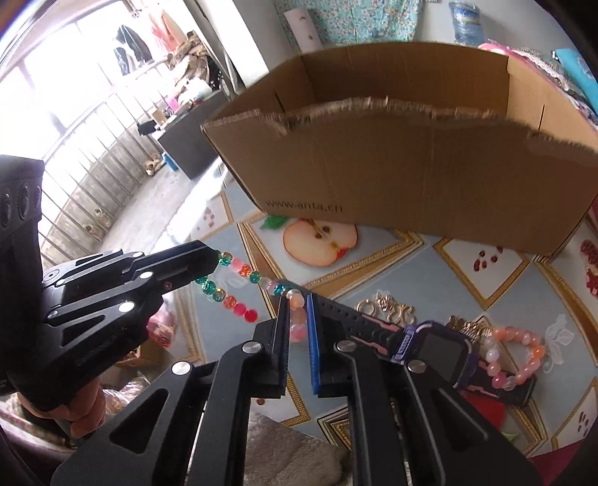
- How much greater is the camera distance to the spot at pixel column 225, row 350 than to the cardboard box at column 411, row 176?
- 5.6 cm
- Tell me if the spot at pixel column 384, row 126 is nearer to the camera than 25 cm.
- yes
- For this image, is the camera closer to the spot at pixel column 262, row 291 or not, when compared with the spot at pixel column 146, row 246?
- yes
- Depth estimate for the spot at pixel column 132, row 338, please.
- 7.4 cm
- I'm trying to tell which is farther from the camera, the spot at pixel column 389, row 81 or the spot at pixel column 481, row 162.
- the spot at pixel column 389, row 81
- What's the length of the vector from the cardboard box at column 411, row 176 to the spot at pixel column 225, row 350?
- 19.9 cm
